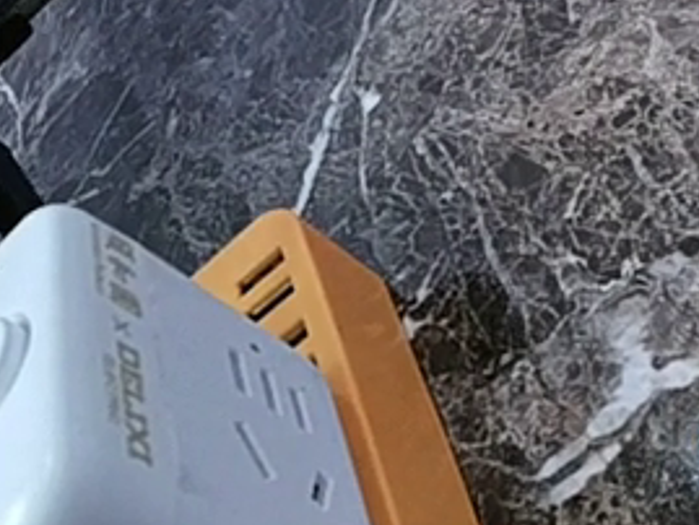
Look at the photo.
1. The surface at [307, 141] is less than 10 cm from camera, true?
No
2. What's the camera's distance to the surface at [214, 279]? Roughly is fine.
19 cm
3. I want to know how far the surface at [313, 328] is from the camera. Roughly is fine.
16 cm
4. Who is nearer to the camera, the surface at [549, 209] or the surface at [692, 354]?
The surface at [692, 354]
5. How much is the distance from the surface at [313, 328] to the surface at [692, 354]? Roughly is fine.
7 cm
6. What's the camera's distance to the surface at [253, 240]? Roughly is fine.
19 cm
